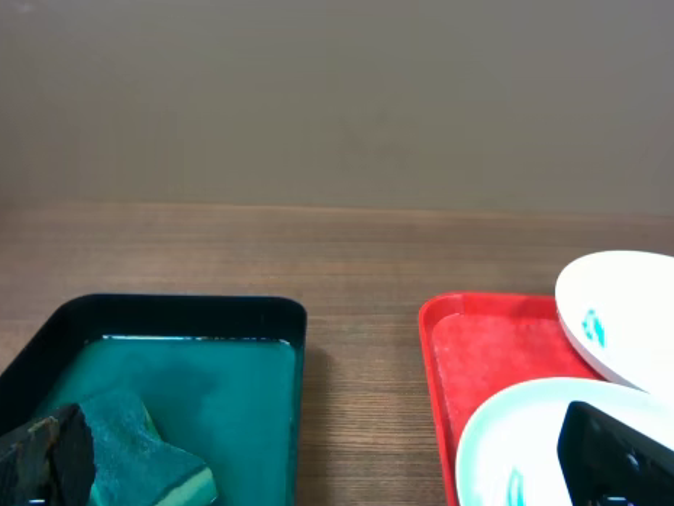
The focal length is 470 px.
Query: Work out how far the gripper fingertips are from the dark green tray at (205, 353). (Unit: millimetres) A rough figure will do. Just the number.
Result: 284
Query: For alignment with the green sponge at (154, 486), is a left correction of the hand required? Answer yes or no.
Result: Yes
Query: Where along the depth axis is the red tray at (492, 335), counting from the camera (millimetres)? A rough figure will do. Just the number.
Result: 385
Query: Looking at the wrist camera feed, what's the up/down separation between the green sponge at (154, 486) and the gripper's pointing line (millimetres)? A rough figure will do. Just the number. Use signs: + is up.
Result: -131
